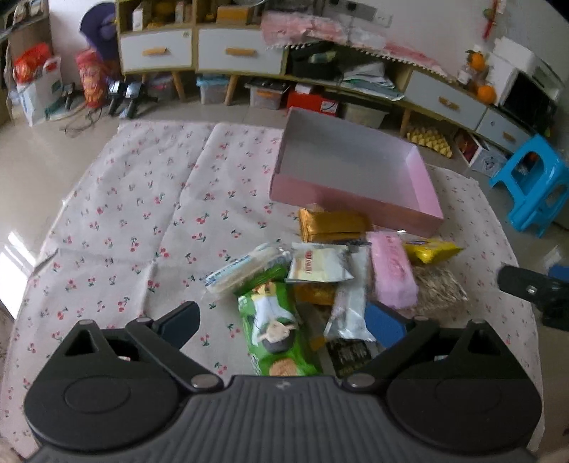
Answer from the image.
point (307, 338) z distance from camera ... 23 cm
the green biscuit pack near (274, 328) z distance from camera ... 20 cm
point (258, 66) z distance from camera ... 91 cm
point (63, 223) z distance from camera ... 28 cm
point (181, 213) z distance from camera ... 31 cm
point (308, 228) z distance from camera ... 29 cm
